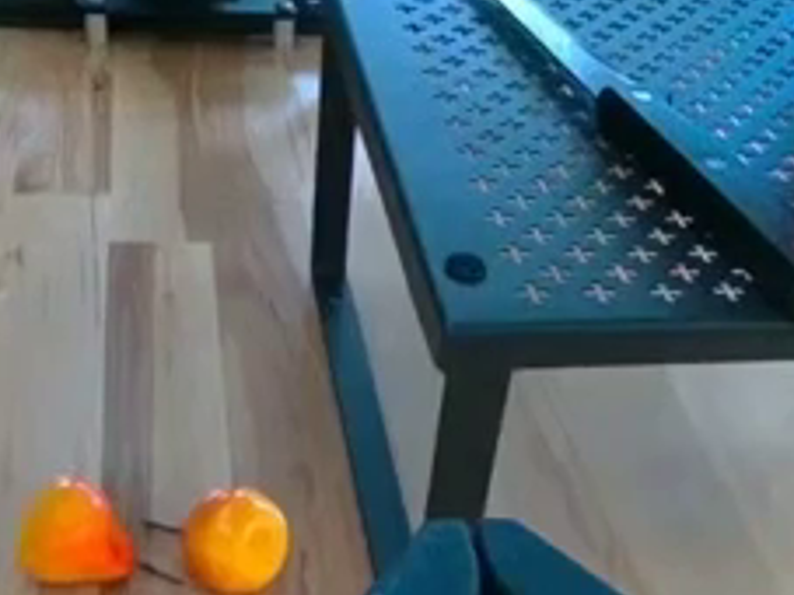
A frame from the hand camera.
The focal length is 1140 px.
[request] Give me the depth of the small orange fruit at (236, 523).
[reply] 342 millimeters
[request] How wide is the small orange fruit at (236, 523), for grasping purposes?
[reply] 31 millimeters
